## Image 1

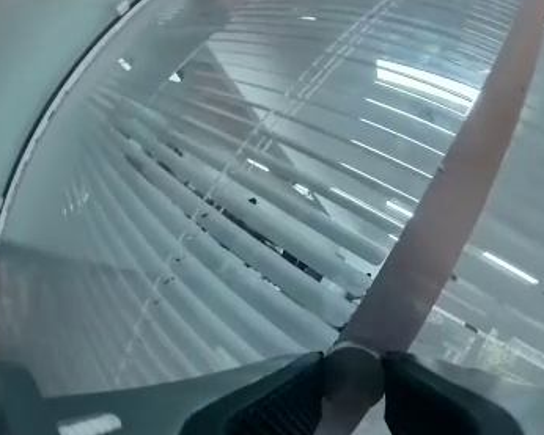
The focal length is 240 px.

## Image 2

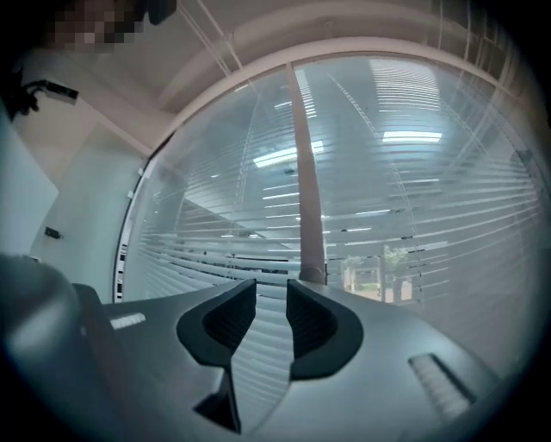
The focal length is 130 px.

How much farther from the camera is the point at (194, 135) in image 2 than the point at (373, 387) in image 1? 22.0 in
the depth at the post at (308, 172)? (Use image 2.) 8.7 in
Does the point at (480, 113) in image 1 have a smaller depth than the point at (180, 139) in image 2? Yes
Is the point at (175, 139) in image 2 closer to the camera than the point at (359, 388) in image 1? No
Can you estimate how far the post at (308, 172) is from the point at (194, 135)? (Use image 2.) 31.7 in
